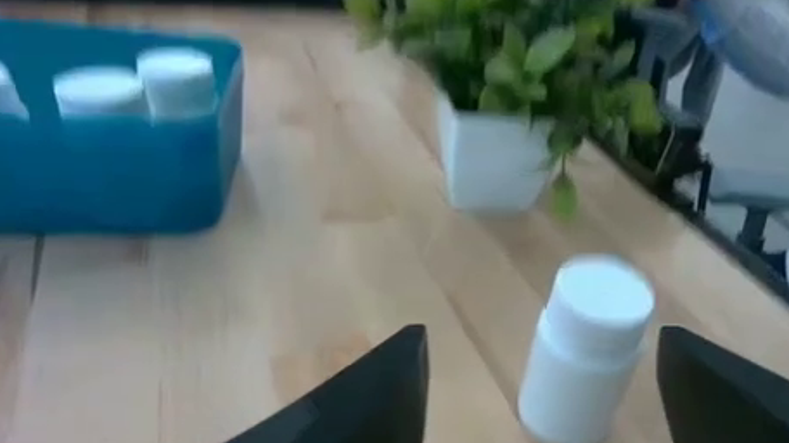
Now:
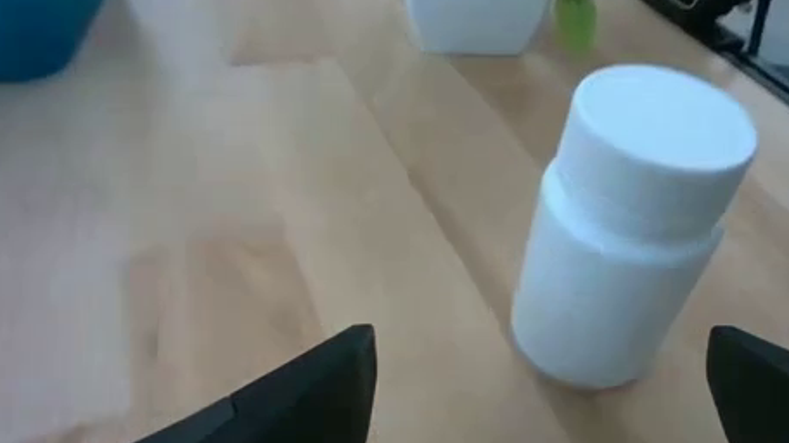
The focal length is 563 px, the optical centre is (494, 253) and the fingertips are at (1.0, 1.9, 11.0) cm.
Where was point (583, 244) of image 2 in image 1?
[561, 359]
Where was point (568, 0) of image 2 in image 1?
[559, 189]
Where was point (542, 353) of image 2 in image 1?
[538, 427]
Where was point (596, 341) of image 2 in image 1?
[571, 420]
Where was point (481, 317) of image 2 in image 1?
[500, 403]
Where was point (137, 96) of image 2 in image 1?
[266, 243]
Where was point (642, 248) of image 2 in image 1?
[594, 364]
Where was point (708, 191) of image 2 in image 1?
[628, 332]
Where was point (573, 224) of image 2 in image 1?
[556, 348]
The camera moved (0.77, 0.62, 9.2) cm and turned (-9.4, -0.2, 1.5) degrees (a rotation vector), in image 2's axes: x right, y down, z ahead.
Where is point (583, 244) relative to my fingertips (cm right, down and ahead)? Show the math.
In image 1: (561, 359)
Lens distortion: small
With the camera's turn undone = (561, 359) rotated by (9.4, 0.2, -1.5) degrees = (563, 264)
Disparity in x = 563 - 583 = -20 px
Pixels from centre = 563 - 494 = 69 px
Depth = (focal length · move right - pixels from centre · move ahead) / disparity = (563 · 0.77 - 69 · 9.2) / (-20) = (433.51 - 634.8) / (-20) = -201.29 / (-20) = 10.1 cm
Right of the camera = (x - centre x) · depth / focal length = (583 - 494) · 10.1 / 563 = 1.6 cm
Down from the camera = (y - centre y) · depth / focal length = (244 - 253) · 10.1 / 563 = -0.2 cm
From the fingertips = (right, down, depth) - fingertips = (1.6, -0.2, 10.1) - (1.0, 1.9, 11.0) = (0.6, -2.1, -0.9) cm
Is that point where the fingertips would close? no
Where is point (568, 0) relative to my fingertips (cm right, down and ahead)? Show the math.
In image 1: (559, 189)
Lens distortion: small
With the camera's turn undone = (559, 189) rotated by (9.4, 0.2, -1.5) degrees = (560, 91)
Disparity in y = 91 - 0 = 91 px
Pixels from centre = 91 - 253 = -162 px
Depth = (focal length · move down - pixels from centre · move ahead) / disparity = (563 · 0.62 - (-162) · 9.2) / 91 = (349.06 - (-1490.4)) / 91 = 1839.46 / 91 = 20.2 cm
Right of the camera = (x - centre x) · depth / focal length = (568 - 494) · 20.2 / 563 = 2.7 cm
Down from the camera = (y - centre y) · depth / focal length = (0 - 253) · 20.2 / 563 = -9.1 cm
From the fingertips = (right, down, depth) - fingertips = (2.7, -9.1, 20.2) - (1.0, 1.9, 11.0) = (1.7, -11.0, 9.2) cm
Is that point where the fingertips would close? no
